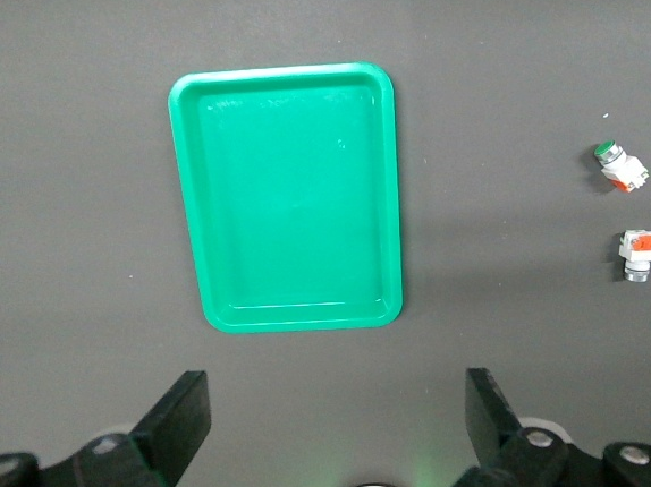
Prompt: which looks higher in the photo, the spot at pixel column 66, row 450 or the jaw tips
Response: The jaw tips are higher in the photo.

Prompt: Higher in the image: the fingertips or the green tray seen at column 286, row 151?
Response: The green tray seen at column 286, row 151 is higher in the image.

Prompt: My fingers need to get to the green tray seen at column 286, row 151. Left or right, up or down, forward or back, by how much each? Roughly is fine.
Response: For the jaws to reach the green tray, they need to travel 9 cm to the left, 13 cm up and 40 cm forward.

